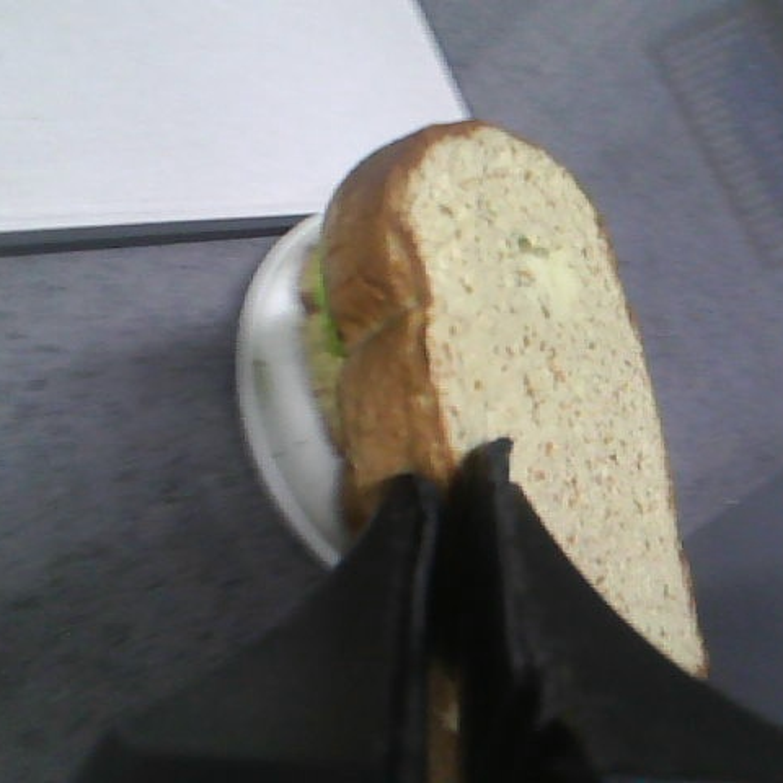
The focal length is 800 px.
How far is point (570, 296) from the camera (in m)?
0.166
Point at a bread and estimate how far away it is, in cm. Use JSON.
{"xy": [478, 305], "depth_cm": 13.8}
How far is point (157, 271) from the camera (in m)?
0.299
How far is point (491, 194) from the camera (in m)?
0.150
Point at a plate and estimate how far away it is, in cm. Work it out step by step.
Location: (292, 452)
Edge pixels: (274, 247), (299, 536)
Apparent span = sqrt((299 - 274)^2 + (536 - 247)^2) = 290 px
Real span: about 11.0 cm
Distance from the camera = focal length * real span / apparent span = 800 * 11.0 / 290 = 30.3 cm
